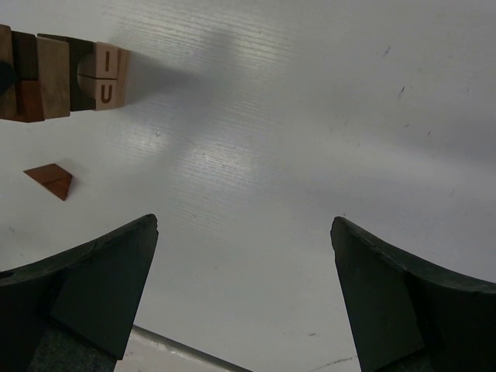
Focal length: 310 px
### Distance of the lettered tan block located at [108, 74] from the lens?
~293 millimetres

### is the lettered tan block located at [108, 74] left of the jaws
(Y/N)
Y

